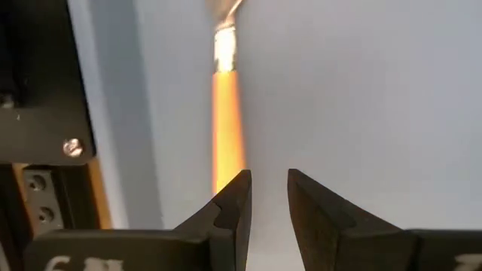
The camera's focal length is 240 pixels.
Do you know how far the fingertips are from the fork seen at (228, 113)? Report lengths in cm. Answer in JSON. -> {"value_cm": 3.8}
